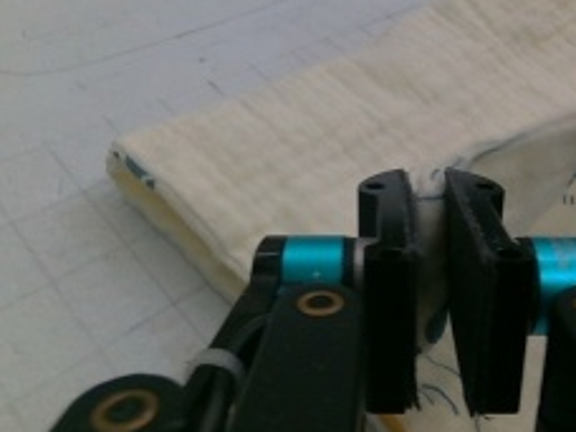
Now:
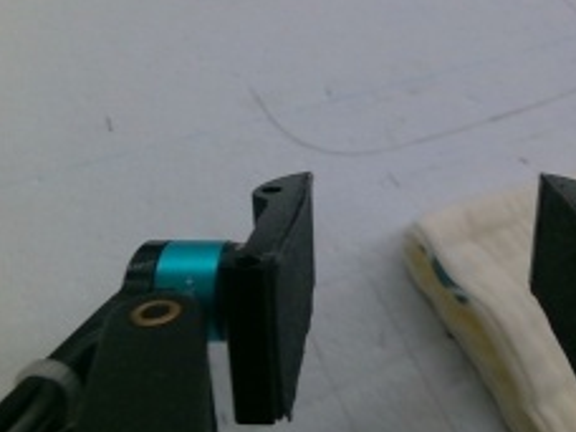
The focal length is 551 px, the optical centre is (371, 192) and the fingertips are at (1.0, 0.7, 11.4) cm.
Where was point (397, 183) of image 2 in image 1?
[84, 87]
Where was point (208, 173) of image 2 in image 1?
out of view
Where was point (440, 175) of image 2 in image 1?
[125, 78]
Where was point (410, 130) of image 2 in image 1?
[100, 51]
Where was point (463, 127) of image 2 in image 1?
[150, 44]
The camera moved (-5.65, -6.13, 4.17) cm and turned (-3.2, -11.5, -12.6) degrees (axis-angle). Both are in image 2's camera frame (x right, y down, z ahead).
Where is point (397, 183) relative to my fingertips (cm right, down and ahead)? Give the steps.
In image 1: (84, 87)
Lens distortion: small
Without the rotation = (84, 87) rotated by (3.2, 11.5, 12.6) degrees = (239, 19)
Shift in y = 19 - 183 = -164 px
Pixels from centre = 19 - 192 = -173 px
Depth = (focal length * move down - pixels from centre * move ahead) / shift = (551 * (-6.13) - (-173) * 4.17) / (-164) = (-3377.63 - (-721.41)) / (-164) = -2656.22 / (-164) = 16.2 cm
Right of the camera = (x - centre x) * depth / focal length = (397 - 371) * 16.2 / 551 = 0.8 cm
Down from the camera = (y - centre y) * depth / focal length = (183 - 192) * 16.2 / 551 = -0.3 cm
Offset = (right, down, depth) - fingertips = (0.8, -0.3, 16.2) - (1.0, 0.7, 11.4) = (-0.2, -1.0, 4.8) cm
If I closed now, would that point be between the fingertips? no
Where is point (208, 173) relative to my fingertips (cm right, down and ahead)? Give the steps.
In image 1: out of view, so can't triangulate
Depth: about 15.1 cm
Right of the camera = (x - centre x) * depth / focal length = (208 - 371) * 15.1 / 551 = -4.5 cm
Down from the camera = (y - centre y) * depth / focal length = (173 - 192) * 15.1 / 551 = -0.5 cm
Offset = (right, down, depth) - fingertips = (-4.5, -0.5, 15.1) - (1.0, 0.7, 11.4) = (-5.5, -1.2, 3.7) cm
If I closed now, would that point be between the fingertips? no
